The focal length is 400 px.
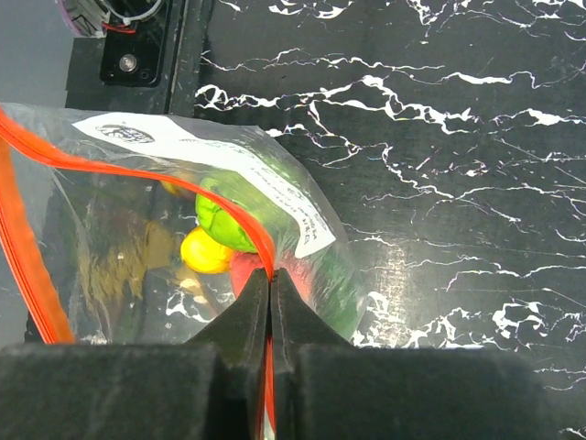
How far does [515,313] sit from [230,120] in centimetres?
32.8

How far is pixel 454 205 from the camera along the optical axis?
378 millimetres

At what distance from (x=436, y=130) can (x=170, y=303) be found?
0.313 m

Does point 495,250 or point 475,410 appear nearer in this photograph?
point 475,410

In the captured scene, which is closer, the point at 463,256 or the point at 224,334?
the point at 224,334

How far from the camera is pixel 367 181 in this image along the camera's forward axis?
1.279 feet

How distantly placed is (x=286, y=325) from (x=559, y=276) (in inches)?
14.23

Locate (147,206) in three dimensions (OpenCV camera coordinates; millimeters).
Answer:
(-155, -14, 416)

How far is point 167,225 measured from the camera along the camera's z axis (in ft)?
1.348

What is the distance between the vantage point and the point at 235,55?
42.4cm

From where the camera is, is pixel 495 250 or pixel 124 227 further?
pixel 124 227

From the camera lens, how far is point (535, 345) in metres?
0.354

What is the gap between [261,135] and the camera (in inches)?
15.91

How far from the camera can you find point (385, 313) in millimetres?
372

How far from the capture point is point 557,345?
0.352 meters

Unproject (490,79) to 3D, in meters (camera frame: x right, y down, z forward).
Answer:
(0.189, -0.135, 0.390)

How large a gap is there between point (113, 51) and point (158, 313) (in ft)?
0.961
